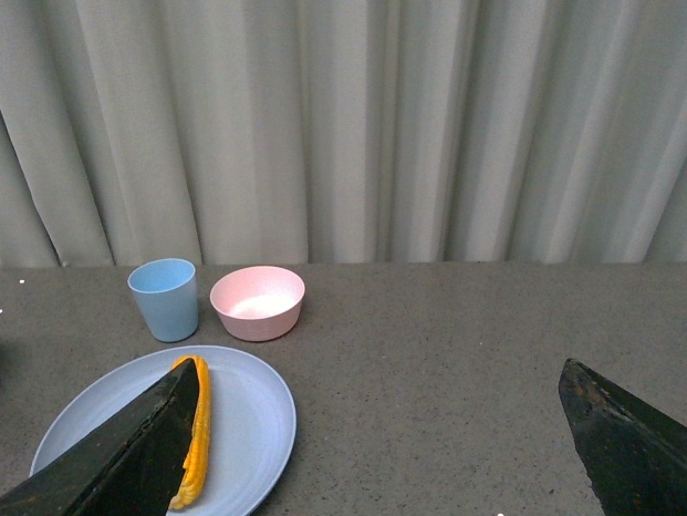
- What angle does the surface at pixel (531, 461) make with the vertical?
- 90 deg.
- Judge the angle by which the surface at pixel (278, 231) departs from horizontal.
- 84 deg.
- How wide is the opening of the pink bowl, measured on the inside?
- 0.112 m.
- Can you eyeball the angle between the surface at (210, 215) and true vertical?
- 4 deg.
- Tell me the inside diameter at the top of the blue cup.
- 0.070 m.
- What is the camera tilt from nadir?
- 62 deg.
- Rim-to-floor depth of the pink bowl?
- 0.042 m.
